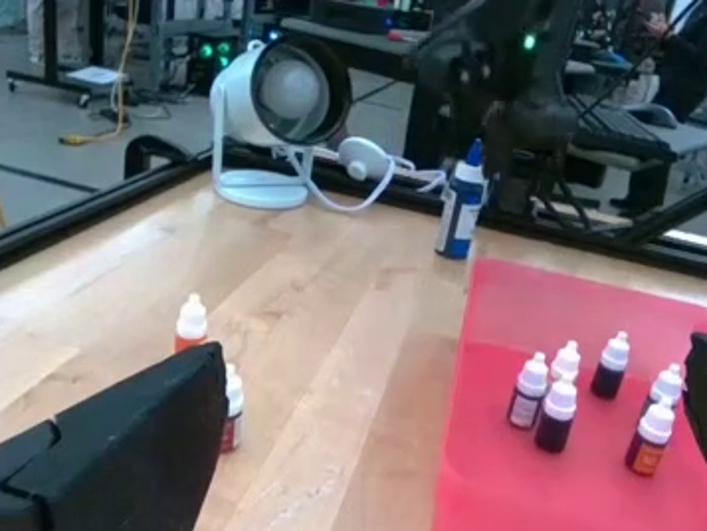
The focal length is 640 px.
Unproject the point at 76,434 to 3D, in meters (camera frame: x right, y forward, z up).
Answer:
(-0.031, 0.074, -0.019)

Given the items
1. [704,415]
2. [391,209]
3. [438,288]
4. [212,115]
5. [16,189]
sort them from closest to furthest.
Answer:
[704,415] < [438,288] < [212,115] < [391,209] < [16,189]

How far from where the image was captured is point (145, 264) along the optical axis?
51.1cm

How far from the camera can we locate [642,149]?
935 mm

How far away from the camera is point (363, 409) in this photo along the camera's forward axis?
391 millimetres

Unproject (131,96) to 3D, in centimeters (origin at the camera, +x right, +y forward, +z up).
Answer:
(-121.0, 354.6, 93.0)

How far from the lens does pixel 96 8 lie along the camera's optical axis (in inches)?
138.53

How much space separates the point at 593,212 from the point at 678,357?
32.6 cm

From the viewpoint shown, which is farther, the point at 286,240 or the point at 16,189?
the point at 16,189

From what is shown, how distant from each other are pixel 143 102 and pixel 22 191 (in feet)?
4.299

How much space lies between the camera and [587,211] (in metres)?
0.753

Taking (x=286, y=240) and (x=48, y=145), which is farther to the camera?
(x=48, y=145)

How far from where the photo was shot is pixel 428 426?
1.262 feet

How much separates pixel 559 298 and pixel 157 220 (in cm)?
35.7

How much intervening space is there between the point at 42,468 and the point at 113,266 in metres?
0.459

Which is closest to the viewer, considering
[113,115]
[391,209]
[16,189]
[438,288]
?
[438,288]

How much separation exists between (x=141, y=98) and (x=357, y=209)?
3.214 meters

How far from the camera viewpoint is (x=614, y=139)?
3.049 feet

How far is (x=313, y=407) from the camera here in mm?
386

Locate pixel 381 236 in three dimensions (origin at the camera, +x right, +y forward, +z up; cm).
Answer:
(2.8, 64.0, 2.9)

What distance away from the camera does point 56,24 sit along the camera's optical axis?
11.645ft

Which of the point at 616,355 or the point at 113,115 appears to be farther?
the point at 113,115
